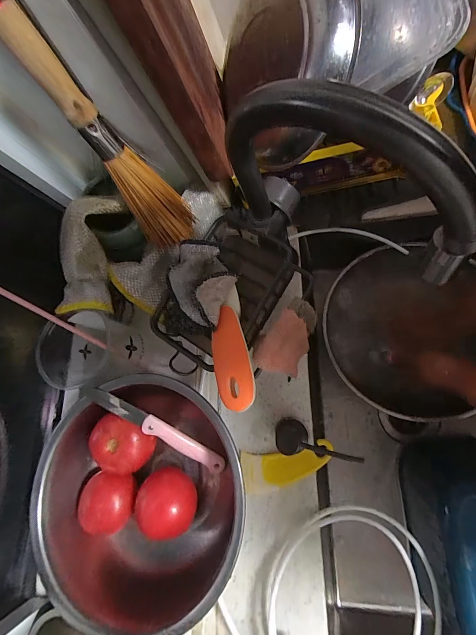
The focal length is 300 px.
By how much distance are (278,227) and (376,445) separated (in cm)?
47.9

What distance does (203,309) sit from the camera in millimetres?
325

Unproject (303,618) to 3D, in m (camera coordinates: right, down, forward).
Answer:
(0.082, 0.360, 0.407)

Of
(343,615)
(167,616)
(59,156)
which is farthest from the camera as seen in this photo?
(343,615)

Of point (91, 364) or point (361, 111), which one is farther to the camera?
point (91, 364)

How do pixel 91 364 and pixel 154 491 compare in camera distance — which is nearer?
pixel 154 491

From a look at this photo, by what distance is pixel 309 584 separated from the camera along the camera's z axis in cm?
41.4

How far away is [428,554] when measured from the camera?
1.300 feet

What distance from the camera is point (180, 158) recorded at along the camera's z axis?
403mm

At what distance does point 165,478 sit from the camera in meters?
0.39

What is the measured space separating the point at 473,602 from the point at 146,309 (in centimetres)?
51.2

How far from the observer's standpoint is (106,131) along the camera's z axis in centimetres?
28.2

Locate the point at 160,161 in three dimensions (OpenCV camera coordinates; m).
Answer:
(-0.105, -0.217, 0.400)

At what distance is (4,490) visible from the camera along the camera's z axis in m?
0.45

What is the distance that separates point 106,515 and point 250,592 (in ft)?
0.68

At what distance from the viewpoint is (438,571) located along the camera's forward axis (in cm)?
38.6

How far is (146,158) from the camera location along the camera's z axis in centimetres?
39.1

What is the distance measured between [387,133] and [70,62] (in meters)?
0.31

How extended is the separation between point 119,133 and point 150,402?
1.152 ft

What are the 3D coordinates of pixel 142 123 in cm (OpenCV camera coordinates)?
(-11.2, -23.4, 34.5)

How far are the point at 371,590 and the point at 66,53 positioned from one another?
86.7 centimetres

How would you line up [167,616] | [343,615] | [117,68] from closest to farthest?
[117,68] → [167,616] → [343,615]
